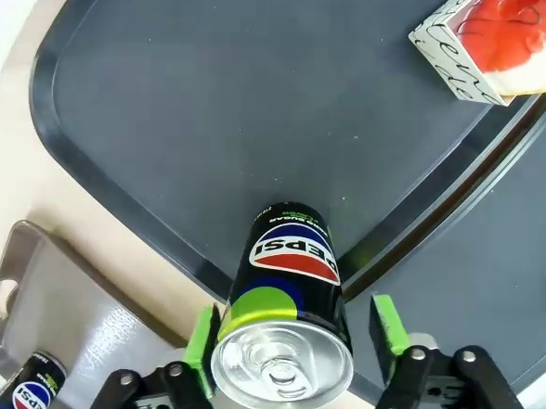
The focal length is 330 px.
**Question:** Which of the spot at (105, 308) and the Pepsi can located at (287, 265) is at the greater distance from the camera? Format: JSON
**Answer:** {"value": "spot at (105, 308)"}

**Question:** What's the distance from my viewpoint to the spot at (403, 119)? In mm, please. Format: JSON
**Answer:** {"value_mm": 186}

**Question:** For the log: distance between the spot at (136, 111) and the spot at (96, 119)? In mm, please. Format: JSON
**Answer:** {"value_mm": 31}

